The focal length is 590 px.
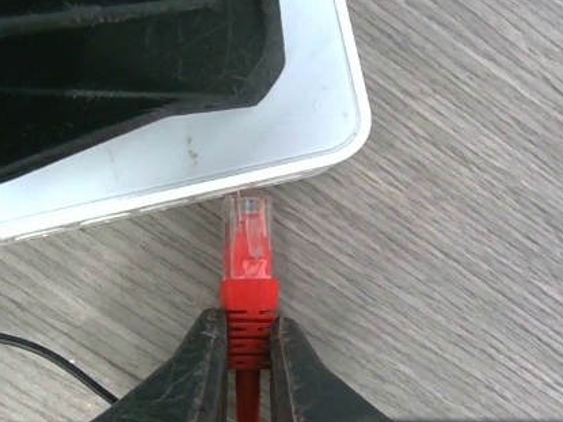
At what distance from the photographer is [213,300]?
150mm

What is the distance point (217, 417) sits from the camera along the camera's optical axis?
10.2cm

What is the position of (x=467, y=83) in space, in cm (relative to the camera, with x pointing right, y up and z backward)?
(5.0, 3.4, -16.3)

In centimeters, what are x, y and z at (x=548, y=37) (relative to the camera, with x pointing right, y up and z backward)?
(7.3, 4.7, -16.8)

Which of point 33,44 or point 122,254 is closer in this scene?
point 33,44

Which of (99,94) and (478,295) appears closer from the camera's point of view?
(99,94)

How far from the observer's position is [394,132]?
160 mm

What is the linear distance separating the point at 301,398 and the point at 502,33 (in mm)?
123

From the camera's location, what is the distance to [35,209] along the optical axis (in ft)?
0.410

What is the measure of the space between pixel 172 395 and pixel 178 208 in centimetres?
6.8

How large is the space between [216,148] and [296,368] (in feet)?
0.176

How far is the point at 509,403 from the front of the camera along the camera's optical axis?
0.159 meters

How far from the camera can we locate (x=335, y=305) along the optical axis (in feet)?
0.506

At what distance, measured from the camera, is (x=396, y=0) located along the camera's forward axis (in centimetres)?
16.2

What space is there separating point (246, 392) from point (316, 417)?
0.054 metres

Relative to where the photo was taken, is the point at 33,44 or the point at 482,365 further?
the point at 482,365

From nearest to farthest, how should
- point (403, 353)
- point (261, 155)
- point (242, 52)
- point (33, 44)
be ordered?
point (33, 44)
point (242, 52)
point (261, 155)
point (403, 353)

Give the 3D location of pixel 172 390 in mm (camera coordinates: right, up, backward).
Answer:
(-17, -29, -92)

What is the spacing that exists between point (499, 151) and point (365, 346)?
6.5 centimetres

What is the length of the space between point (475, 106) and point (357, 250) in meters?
0.051

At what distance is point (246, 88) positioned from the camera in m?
0.116

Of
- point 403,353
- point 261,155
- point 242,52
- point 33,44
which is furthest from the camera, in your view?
point 403,353

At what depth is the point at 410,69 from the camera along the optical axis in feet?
0.529
